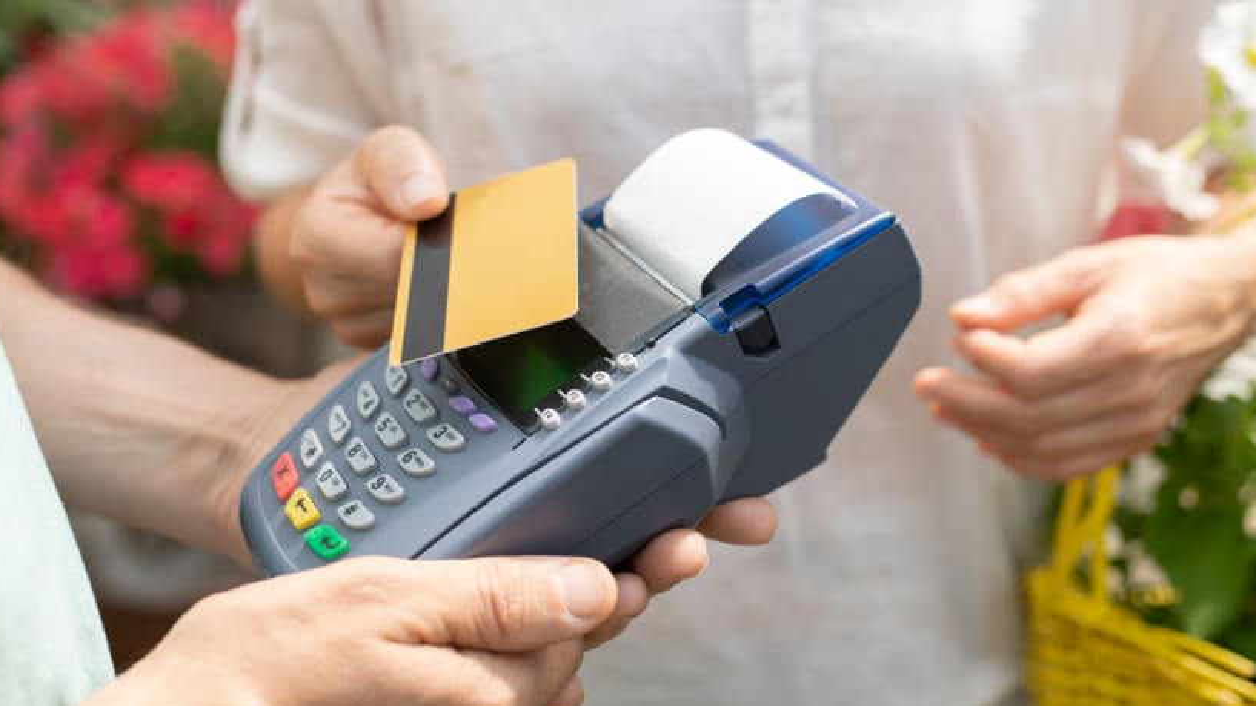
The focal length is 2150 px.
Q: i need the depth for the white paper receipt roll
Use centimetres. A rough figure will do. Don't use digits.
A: Fifty-seven centimetres
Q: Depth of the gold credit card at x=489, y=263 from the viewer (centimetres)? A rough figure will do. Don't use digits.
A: Fifty-seven centimetres
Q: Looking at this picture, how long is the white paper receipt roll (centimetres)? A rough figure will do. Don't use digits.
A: Five centimetres
